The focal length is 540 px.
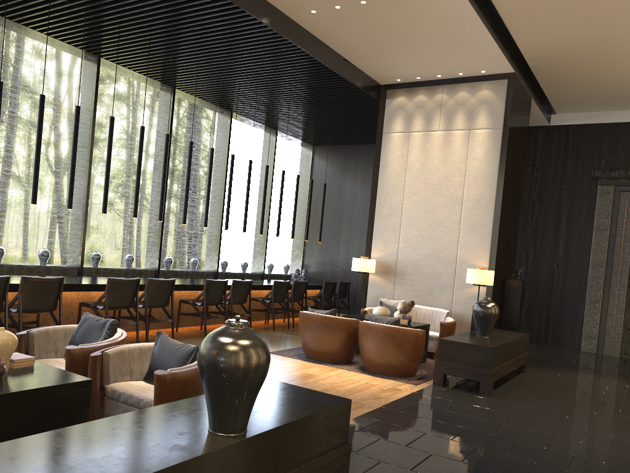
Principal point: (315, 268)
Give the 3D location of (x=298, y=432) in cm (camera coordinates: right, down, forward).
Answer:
(-8, 78, 260)

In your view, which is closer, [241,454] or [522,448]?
[241,454]

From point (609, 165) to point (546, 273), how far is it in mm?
2217

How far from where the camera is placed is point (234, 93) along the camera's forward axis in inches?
371

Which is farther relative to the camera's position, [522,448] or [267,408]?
[522,448]

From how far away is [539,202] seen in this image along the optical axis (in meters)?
10.4

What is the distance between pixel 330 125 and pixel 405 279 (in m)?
4.05

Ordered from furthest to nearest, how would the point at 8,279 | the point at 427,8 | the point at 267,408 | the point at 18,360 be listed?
1. the point at 427,8
2. the point at 8,279
3. the point at 18,360
4. the point at 267,408

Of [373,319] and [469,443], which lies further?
[373,319]

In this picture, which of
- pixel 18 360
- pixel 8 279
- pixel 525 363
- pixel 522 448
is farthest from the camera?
pixel 525 363

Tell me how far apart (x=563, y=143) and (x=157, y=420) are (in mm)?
9991

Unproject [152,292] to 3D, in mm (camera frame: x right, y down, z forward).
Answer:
(-2056, 304, 6881)

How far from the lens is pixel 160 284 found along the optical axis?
6.93 meters

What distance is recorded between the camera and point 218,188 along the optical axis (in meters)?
10.6

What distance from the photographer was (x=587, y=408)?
18.3 feet

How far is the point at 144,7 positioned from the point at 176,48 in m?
1.21

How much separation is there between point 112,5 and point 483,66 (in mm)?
4935

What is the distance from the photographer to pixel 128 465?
6.17ft

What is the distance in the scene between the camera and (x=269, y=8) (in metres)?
6.36

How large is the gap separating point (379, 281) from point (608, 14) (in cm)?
470

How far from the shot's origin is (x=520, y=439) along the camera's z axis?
14.1 feet

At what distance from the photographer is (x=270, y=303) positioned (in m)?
9.73

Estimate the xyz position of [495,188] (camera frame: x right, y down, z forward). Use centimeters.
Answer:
(263, -116, 793)
